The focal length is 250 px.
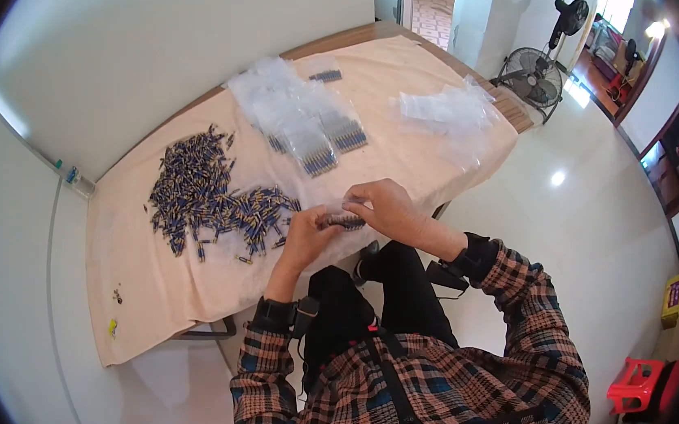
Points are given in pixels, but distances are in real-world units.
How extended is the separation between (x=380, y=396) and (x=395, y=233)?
20.8cm

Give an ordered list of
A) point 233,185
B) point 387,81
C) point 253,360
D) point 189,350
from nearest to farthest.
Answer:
point 253,360 < point 233,185 < point 387,81 < point 189,350

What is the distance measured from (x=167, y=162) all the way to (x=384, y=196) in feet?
2.020

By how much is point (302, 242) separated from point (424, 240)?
175 mm

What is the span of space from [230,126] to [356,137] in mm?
342

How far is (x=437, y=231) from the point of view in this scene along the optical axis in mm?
320

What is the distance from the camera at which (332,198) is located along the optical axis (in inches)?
18.34

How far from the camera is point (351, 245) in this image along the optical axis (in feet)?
1.490

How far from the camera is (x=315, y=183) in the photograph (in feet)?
1.605

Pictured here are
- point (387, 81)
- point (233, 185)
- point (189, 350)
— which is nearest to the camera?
point (233, 185)

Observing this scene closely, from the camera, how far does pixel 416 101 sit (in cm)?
52.6

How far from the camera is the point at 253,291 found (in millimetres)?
417

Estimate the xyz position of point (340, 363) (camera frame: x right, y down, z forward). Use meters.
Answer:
(0.003, 0.298, 0.429)

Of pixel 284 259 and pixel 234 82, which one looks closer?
pixel 284 259

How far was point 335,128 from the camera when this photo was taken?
527 millimetres

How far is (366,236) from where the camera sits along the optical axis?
453mm

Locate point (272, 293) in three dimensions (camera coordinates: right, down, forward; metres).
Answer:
(-0.100, 0.121, 0.349)

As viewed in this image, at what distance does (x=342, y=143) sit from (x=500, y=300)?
16.61 inches

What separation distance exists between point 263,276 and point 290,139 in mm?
275

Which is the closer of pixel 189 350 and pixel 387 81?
pixel 387 81

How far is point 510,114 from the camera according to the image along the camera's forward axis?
0.525 metres

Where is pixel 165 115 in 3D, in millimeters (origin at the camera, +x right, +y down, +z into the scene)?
(-664, -372, 737)

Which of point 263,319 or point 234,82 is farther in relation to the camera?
point 234,82
